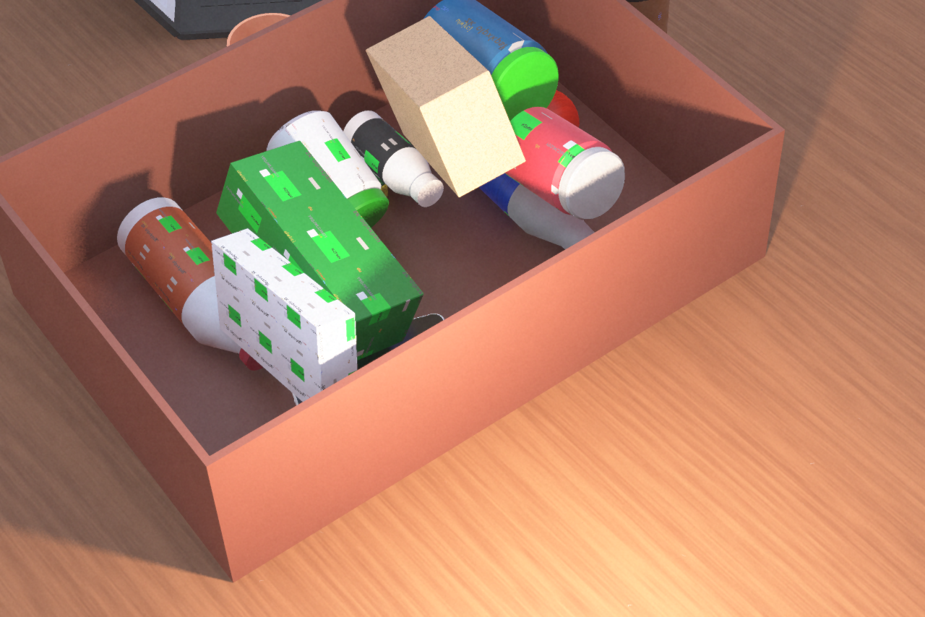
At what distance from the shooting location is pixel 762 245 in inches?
67.85

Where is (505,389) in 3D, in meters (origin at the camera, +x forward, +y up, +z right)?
(1.597, -0.071, 0.038)

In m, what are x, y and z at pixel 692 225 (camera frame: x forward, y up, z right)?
(1.617, 0.074, 0.205)

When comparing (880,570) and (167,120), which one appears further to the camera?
(167,120)

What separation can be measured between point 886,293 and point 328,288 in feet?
1.748

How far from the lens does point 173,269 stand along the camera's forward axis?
1660 millimetres

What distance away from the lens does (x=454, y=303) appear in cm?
170.9

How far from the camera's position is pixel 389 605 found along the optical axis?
59.25 inches

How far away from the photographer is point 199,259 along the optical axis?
65.37 inches

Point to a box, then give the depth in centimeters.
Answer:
(321, 239), 160.7 centimeters

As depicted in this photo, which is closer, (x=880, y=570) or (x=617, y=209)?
(x=880, y=570)

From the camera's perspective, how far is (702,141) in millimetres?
1720

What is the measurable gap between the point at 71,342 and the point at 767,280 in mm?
649

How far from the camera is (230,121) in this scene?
1755 mm

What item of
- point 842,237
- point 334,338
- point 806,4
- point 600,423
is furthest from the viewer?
point 806,4

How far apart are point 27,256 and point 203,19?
0.478 metres

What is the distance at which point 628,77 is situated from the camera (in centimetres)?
177.8

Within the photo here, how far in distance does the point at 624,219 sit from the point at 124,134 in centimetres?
47.8
